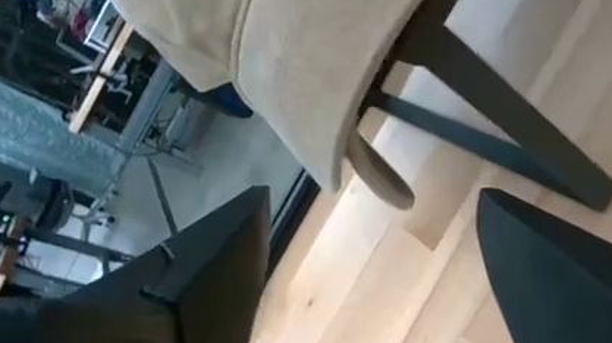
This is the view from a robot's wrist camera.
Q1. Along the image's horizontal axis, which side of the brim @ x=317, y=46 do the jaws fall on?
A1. Right

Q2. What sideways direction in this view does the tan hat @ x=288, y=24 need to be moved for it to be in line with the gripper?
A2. Right

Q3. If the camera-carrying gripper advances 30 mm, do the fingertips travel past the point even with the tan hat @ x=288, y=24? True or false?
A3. False

